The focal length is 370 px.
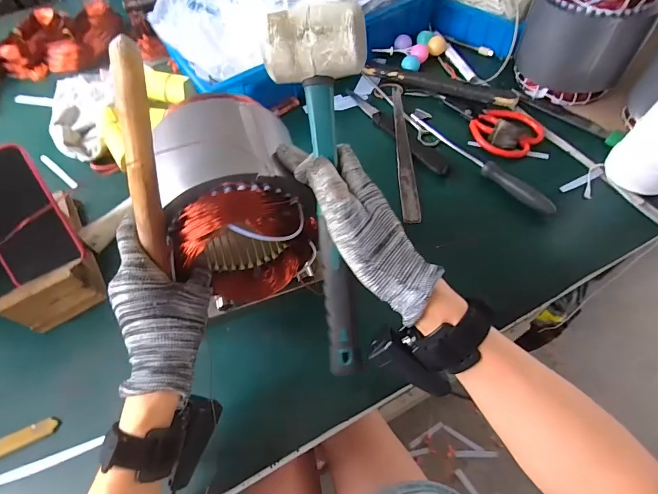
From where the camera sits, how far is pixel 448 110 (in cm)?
57.2

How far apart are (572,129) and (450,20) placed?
0.947 ft

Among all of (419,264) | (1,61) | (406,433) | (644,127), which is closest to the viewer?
(419,264)

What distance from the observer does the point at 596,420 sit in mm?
255

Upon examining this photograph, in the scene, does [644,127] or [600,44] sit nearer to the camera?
[644,127]

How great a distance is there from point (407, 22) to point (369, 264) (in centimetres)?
56.9

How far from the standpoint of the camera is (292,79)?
0.891 ft

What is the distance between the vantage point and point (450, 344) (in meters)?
0.257

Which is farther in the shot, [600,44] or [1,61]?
[1,61]

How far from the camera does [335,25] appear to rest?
24.5cm

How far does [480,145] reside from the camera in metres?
0.527

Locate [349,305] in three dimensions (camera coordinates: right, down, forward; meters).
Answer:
(0.017, 0.049, 0.305)

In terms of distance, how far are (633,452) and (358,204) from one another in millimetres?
249

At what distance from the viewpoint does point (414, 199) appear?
49.3cm

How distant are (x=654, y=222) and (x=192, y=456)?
564 mm

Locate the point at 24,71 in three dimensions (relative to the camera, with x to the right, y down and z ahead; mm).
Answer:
(-613, -352, 735)

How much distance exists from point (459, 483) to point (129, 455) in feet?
3.011

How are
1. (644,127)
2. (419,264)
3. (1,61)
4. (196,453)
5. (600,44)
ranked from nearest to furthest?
(419,264)
(196,453)
(644,127)
(600,44)
(1,61)

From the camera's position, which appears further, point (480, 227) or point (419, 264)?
point (480, 227)

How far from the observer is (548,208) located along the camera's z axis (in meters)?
0.447

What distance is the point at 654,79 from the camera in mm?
462

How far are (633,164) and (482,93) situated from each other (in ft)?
0.731

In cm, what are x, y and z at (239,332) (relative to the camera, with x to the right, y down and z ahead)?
(-10.4, 9.8, 42.2)
